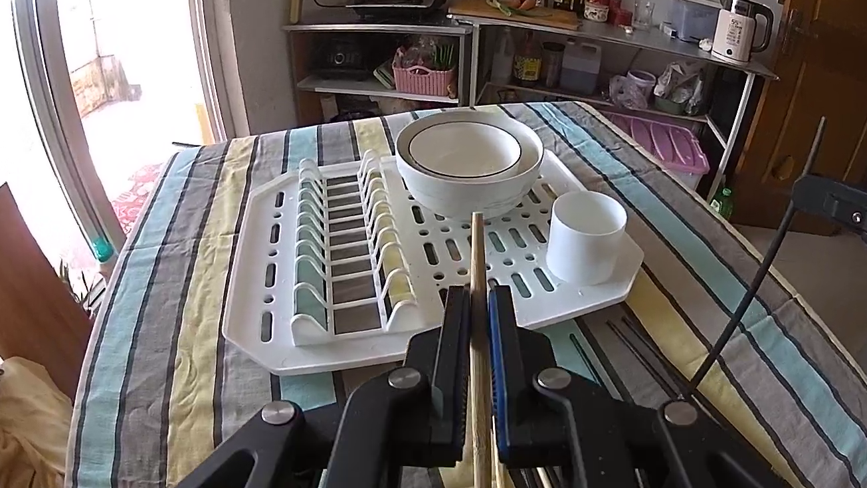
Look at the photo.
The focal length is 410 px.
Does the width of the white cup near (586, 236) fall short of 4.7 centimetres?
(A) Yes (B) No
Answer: (B) No
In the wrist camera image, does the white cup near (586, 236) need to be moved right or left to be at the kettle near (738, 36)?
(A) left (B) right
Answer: (B) right
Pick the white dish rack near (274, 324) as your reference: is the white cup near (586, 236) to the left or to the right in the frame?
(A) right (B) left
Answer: (A) right
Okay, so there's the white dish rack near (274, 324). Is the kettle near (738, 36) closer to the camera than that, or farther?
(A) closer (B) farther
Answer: (B) farther
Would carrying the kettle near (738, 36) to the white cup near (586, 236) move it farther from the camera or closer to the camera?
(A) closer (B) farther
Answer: (A) closer
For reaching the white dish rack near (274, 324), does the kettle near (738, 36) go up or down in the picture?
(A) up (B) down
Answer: (B) down
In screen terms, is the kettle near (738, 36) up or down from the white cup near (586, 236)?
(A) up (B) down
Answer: (A) up
